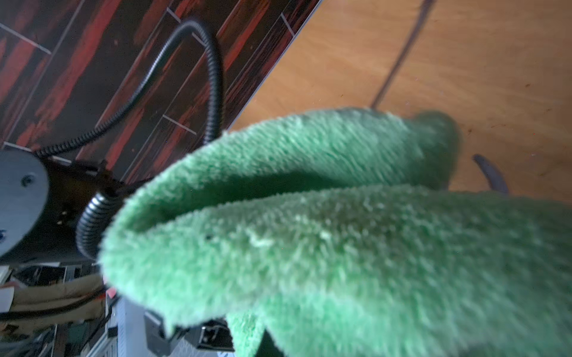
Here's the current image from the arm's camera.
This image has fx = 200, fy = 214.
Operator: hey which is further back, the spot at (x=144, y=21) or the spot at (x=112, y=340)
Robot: the spot at (x=112, y=340)
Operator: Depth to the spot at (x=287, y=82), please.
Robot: about 570 millimetres
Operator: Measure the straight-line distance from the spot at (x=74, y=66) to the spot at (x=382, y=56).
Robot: about 693 millimetres
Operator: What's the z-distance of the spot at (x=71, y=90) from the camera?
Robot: about 478 millimetres
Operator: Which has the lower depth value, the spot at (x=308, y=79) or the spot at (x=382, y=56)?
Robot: the spot at (x=382, y=56)
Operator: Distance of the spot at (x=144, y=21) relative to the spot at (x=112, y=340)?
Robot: about 884 millimetres
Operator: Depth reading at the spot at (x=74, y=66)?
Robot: about 459 millimetres
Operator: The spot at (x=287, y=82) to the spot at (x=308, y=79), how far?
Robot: about 72 millimetres
